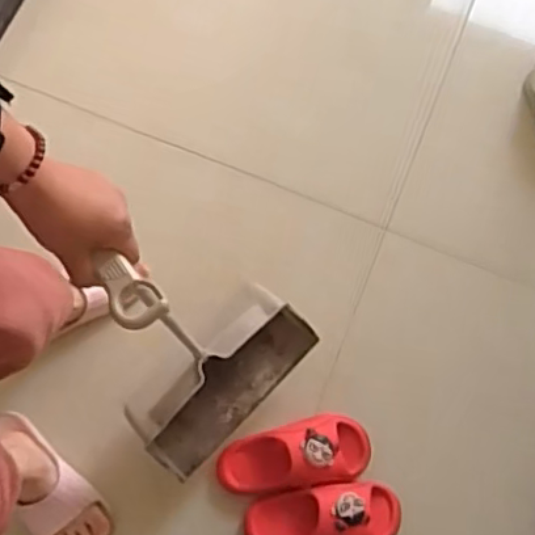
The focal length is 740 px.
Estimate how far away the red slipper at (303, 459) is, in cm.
117.3
